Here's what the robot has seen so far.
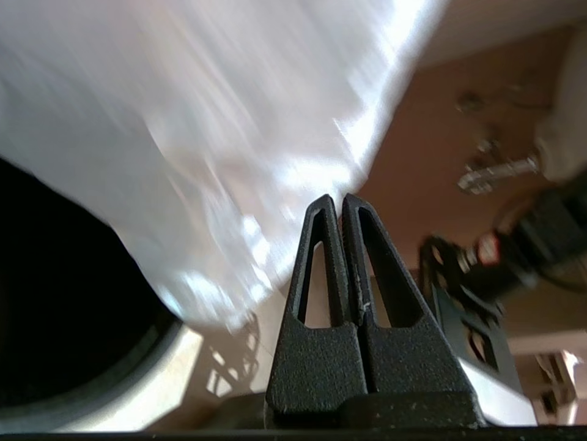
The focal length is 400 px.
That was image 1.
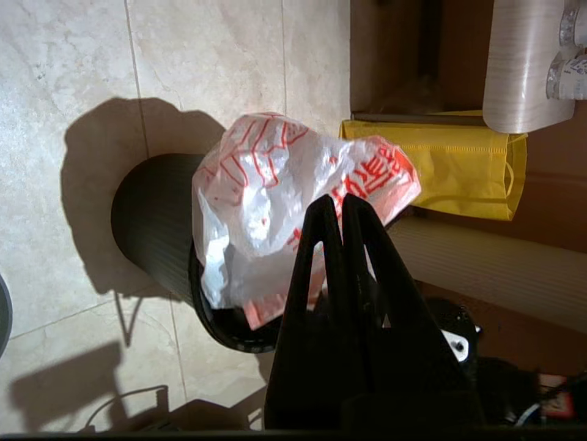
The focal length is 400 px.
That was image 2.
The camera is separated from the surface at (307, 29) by 79.8 centimeters.
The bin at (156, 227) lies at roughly 49.0 centimeters from the camera.
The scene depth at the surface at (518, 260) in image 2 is 80.2 centimeters.
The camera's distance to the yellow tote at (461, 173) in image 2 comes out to 76.3 centimeters.
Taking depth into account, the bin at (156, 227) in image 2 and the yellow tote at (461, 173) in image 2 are 57.4 centimeters apart.
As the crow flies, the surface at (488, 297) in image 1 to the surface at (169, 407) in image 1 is 49.3 centimeters.
